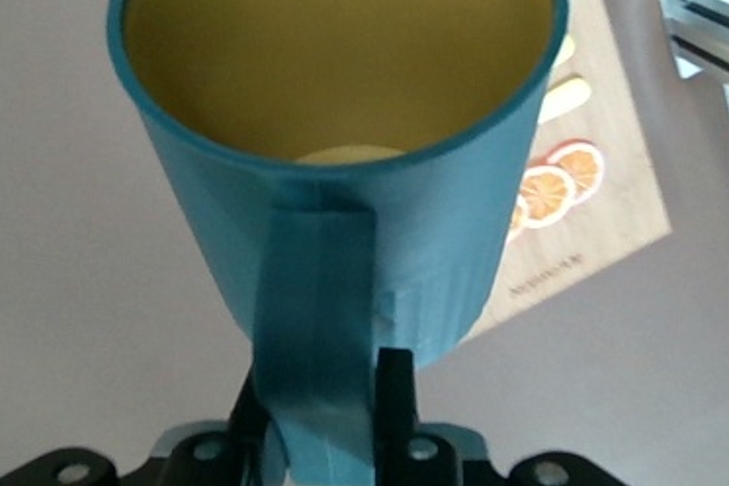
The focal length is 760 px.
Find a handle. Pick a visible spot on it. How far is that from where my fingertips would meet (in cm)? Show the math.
Where the fingertips would meet: pixel (331, 421), depth ≈ 16.4 cm
Handle: pixel (315, 293), depth ≈ 11.3 cm
Ahead = object depth − fingertip depth = 11.3 − 16.4 = -5.1 cm
Right of the fingertips ≈ 0.1 cm
Down from the fingertips ≈ -3.9 cm
Straight-line distance = √(ahead² + right² + down²) = √((-5.1)² + 0.1² + (-3.9)²) = 6.4 cm
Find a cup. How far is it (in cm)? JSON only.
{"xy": [337, 30], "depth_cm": 18.7}
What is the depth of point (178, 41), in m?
0.15
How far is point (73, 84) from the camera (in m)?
0.51
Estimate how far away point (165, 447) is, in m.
0.12
